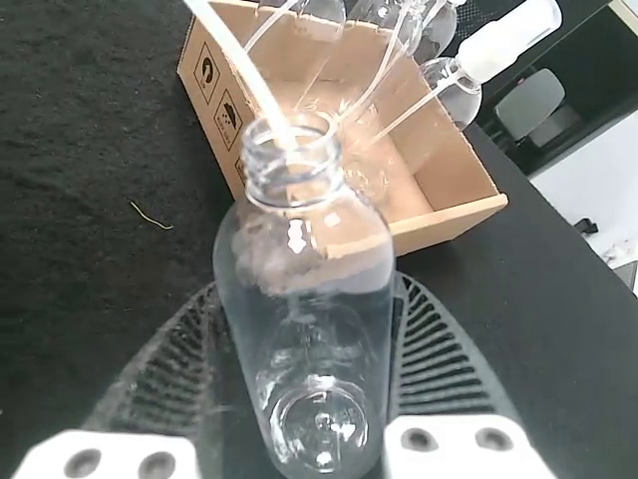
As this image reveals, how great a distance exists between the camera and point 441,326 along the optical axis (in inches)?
4.13

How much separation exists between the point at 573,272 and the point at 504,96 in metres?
0.38

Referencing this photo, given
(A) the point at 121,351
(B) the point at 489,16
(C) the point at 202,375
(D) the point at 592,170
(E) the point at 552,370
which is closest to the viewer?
(C) the point at 202,375

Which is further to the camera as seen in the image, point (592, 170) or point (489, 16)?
point (592, 170)

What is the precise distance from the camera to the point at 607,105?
1253 mm

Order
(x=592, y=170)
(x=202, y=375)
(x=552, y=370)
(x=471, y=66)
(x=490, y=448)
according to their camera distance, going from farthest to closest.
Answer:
(x=592, y=170) > (x=552, y=370) > (x=471, y=66) > (x=202, y=375) > (x=490, y=448)

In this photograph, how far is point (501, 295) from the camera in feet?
1.03

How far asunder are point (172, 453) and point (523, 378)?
0.872 ft

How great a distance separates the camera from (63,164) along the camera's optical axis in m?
0.21

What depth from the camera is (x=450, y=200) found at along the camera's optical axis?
309 mm

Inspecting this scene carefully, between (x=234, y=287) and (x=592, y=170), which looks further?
(x=592, y=170)

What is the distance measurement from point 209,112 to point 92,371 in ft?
0.46

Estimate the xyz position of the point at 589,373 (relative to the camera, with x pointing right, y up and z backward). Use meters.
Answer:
(0.193, -0.097, -0.317)

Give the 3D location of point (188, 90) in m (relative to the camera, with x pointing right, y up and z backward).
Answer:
(-0.072, 0.083, -0.262)

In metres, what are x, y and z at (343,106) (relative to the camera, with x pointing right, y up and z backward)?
(0.021, 0.089, -0.314)

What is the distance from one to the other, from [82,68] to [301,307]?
213mm

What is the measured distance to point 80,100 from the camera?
0.23 meters

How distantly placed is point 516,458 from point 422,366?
0.03 meters

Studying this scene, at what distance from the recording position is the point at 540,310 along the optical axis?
1.068 ft

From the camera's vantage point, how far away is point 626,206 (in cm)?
132.0

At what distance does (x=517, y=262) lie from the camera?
341 millimetres

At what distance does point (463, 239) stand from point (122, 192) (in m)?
0.23

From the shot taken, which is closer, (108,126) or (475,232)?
(108,126)
